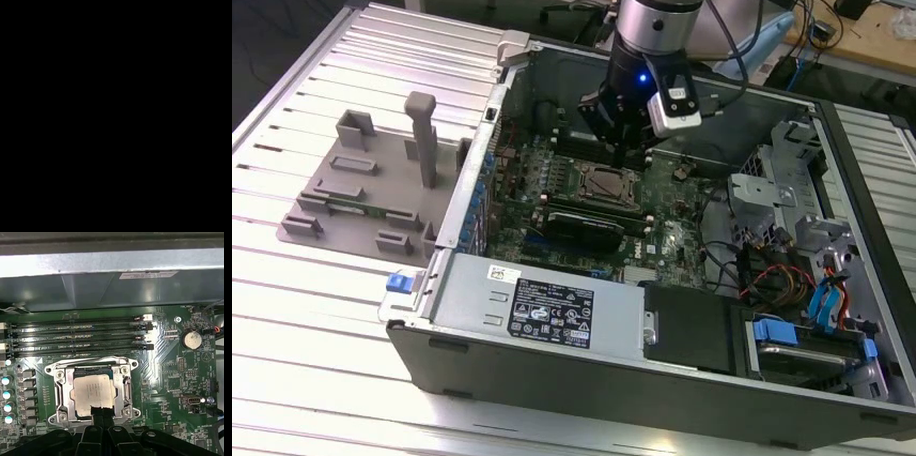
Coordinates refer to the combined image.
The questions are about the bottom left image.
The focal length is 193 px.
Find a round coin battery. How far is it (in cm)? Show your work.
Pixel: (191, 339)
Opposite edges: (184, 332), (199, 347)
Apparent size = √((199 - 184)² + (347 - 332)²) = 21 px
True size ≈ 2.3 cm
Depth = focal length × true size / apparent size = 193 × 2.3 / 21 = 21.1 cm
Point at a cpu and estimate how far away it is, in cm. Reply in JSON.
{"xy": [90, 390], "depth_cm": 20.7}
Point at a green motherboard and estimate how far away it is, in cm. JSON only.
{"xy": [168, 374], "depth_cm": 21.9}
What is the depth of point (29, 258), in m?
0.060
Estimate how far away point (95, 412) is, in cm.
15.3
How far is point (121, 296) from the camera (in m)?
0.159
